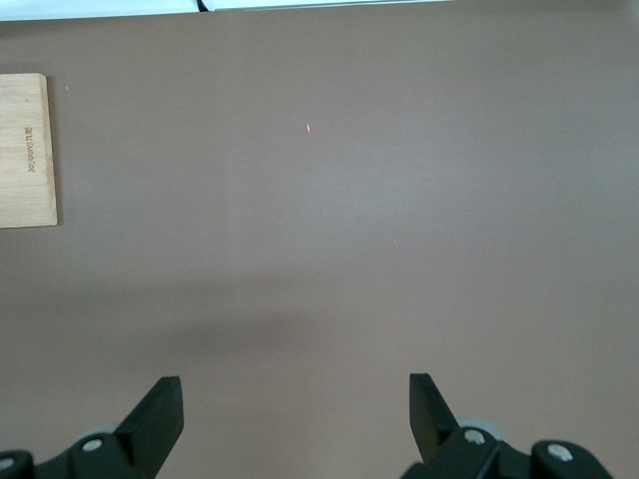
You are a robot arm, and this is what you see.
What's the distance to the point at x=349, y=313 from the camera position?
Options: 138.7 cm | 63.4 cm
63.4 cm
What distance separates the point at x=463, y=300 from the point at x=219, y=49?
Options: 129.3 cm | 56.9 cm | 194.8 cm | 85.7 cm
56.9 cm
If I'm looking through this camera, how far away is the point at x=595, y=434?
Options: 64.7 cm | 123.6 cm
64.7 cm
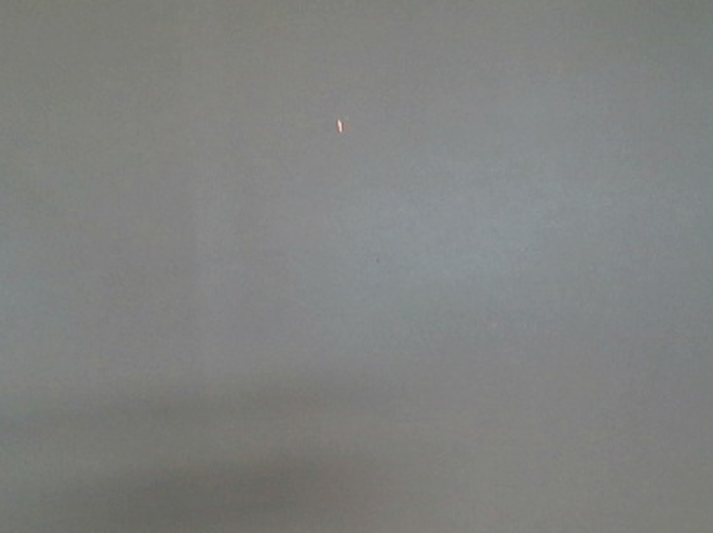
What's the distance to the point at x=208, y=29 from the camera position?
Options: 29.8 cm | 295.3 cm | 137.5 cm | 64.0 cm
64.0 cm
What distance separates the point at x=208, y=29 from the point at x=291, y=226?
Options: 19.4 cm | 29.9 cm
19.4 cm
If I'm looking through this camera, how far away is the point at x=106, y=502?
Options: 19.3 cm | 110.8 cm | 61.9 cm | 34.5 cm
61.9 cm
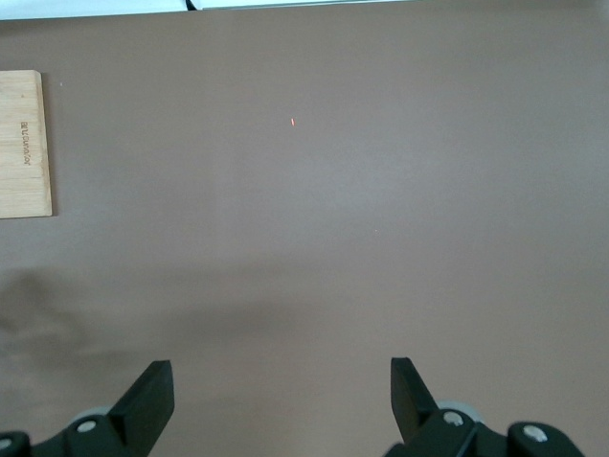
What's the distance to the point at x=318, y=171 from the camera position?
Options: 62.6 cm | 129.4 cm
62.6 cm
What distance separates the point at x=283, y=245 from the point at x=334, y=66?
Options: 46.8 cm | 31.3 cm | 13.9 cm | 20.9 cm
31.3 cm
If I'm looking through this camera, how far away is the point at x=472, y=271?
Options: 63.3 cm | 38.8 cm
63.3 cm
